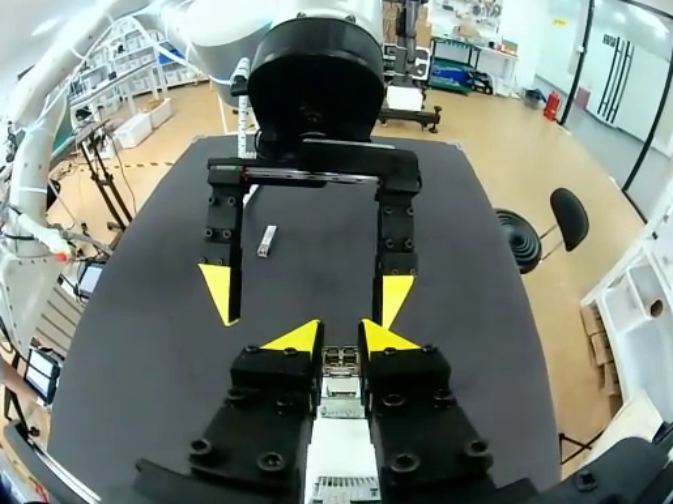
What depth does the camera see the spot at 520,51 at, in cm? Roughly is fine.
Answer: About 259 cm.
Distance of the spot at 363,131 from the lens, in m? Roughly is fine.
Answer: About 0.15 m.
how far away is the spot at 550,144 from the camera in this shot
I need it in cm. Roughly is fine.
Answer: About 219 cm.
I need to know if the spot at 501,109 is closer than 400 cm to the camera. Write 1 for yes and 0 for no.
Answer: 1
